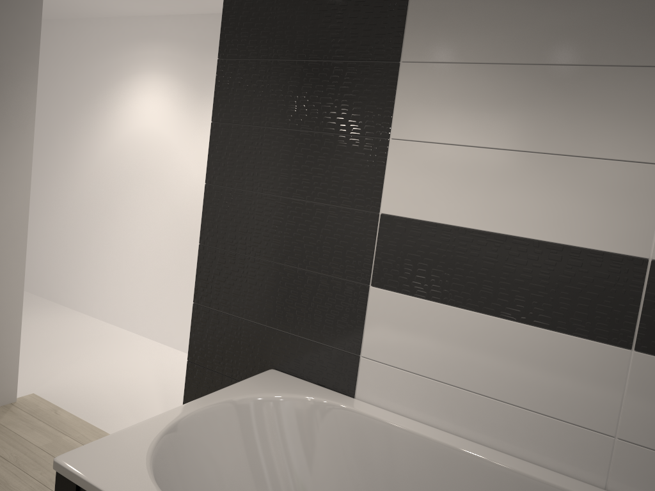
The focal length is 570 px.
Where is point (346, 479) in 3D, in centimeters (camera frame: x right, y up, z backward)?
(7, -93, -210)

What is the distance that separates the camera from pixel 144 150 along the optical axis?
451 cm

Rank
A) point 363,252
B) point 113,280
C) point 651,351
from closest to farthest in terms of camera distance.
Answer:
point 651,351 → point 363,252 → point 113,280

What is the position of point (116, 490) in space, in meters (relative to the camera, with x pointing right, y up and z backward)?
(-0.54, -0.67, -1.45)

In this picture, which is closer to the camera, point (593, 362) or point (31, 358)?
point (593, 362)

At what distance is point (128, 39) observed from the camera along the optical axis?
457 cm

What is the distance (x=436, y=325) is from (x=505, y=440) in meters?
0.44

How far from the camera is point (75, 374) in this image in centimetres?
372

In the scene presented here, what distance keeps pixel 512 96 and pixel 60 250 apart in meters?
4.48

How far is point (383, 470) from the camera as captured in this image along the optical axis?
2.04 metres

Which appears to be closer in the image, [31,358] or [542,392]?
[542,392]

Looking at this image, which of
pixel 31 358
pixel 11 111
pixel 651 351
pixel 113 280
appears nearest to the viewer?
pixel 651 351

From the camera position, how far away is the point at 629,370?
5.65 feet

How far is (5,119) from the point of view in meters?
2.93

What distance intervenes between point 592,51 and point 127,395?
3136 mm

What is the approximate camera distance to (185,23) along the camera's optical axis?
423 centimetres

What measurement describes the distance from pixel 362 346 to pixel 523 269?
69 cm

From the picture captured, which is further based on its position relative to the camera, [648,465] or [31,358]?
[31,358]

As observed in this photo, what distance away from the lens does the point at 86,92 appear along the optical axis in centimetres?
486

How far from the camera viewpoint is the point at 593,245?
1755mm

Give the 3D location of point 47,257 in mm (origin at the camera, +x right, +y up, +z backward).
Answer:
(-2578, -287, -5223)

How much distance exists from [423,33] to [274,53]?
0.66 meters

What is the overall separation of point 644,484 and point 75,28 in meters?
5.13
